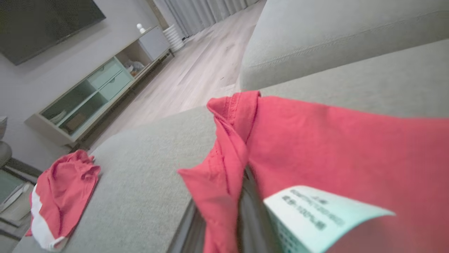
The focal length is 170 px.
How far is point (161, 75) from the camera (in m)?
2.322
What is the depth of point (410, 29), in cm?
28.7
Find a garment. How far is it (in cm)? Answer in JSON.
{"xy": [63, 190], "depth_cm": 28.8}
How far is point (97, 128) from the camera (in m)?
2.029
